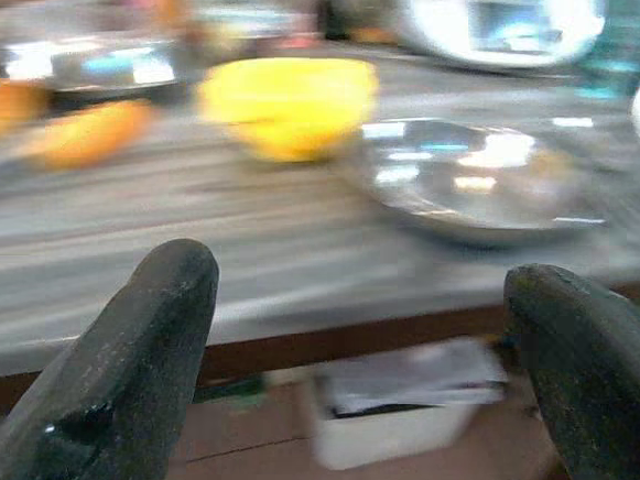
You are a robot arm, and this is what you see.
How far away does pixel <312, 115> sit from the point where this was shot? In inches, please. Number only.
12.3
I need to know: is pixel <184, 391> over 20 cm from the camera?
Nope.
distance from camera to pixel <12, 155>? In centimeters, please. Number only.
30.7
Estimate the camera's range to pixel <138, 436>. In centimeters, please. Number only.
6.4
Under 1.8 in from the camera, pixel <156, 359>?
Nope.
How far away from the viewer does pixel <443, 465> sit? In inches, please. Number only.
35.0
